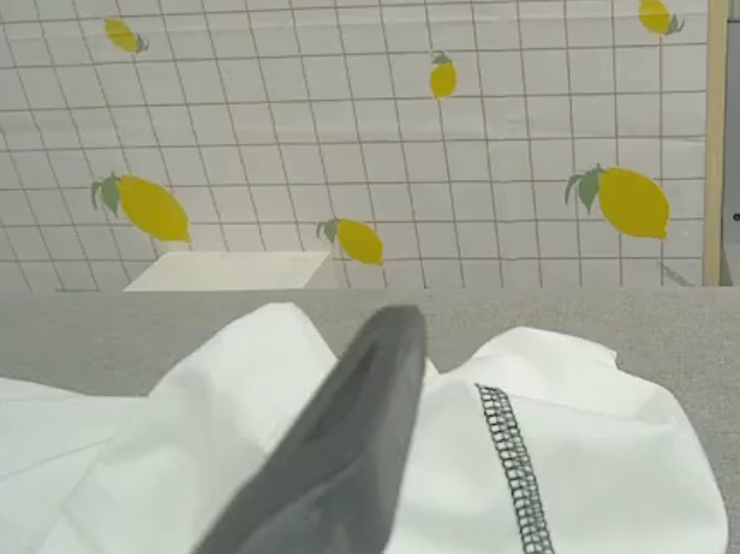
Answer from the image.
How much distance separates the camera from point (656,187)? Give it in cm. 91.0 centimeters
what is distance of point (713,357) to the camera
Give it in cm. 38.3 centimeters
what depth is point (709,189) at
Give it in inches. 35.0 inches
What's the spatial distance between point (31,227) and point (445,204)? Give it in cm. 55.2 centimeters
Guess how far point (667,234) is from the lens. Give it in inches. 36.7 inches
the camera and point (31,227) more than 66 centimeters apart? Yes
